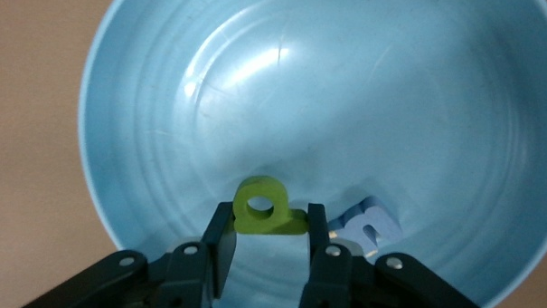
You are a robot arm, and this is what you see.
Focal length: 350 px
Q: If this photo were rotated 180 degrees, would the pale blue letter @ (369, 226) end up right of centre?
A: no
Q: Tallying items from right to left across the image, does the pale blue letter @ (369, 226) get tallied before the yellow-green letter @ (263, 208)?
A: yes
